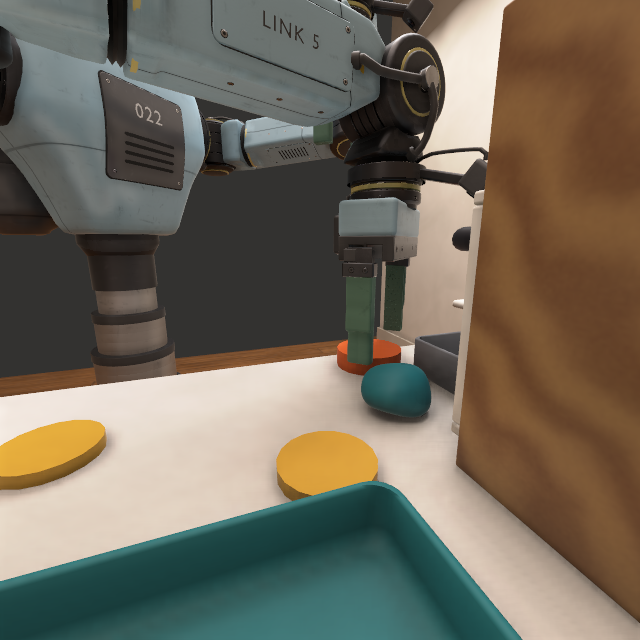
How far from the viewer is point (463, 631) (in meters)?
0.095

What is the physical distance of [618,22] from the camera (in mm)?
101

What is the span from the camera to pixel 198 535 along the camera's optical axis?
0.359 ft

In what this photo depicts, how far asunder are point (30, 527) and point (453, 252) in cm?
229.5

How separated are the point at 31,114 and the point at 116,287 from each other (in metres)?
0.253

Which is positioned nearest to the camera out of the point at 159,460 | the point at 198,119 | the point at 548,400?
the point at 548,400

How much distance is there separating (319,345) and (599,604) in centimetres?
284.6

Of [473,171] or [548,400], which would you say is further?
[473,171]

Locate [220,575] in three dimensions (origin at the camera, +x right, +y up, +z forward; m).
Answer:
(-0.035, -0.090, 0.115)

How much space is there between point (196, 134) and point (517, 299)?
646mm

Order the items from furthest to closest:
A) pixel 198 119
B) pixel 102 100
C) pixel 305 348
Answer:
pixel 305 348 → pixel 198 119 → pixel 102 100

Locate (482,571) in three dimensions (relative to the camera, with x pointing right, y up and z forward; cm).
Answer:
(6.3, -9.7, 12.7)

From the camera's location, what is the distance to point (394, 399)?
223mm

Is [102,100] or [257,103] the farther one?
[102,100]

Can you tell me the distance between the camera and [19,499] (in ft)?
0.535

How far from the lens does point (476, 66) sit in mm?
1855

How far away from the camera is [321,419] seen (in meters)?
0.236

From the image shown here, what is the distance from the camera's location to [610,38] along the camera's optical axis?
0.103 meters

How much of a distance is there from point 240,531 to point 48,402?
24.1 cm

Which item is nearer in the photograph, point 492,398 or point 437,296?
point 492,398

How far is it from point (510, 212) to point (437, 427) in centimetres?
14.7

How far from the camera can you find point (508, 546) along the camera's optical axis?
137 mm

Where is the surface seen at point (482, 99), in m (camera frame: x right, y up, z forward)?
(0.912, 1.238, 1.835)
